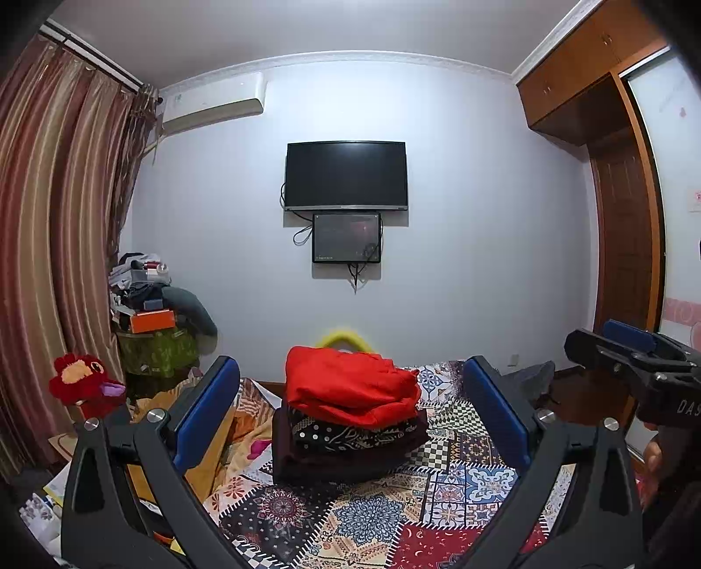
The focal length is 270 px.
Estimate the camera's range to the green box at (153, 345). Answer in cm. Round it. Approximately 118 cm
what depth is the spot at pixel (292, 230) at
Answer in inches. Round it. Approximately 62 in
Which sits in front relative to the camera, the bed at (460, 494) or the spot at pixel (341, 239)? The bed at (460, 494)
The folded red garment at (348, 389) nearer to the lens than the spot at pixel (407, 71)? Yep
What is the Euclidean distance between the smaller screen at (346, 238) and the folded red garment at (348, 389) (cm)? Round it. Approximately 121 cm
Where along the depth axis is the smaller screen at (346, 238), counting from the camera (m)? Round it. Approximately 1.52 m
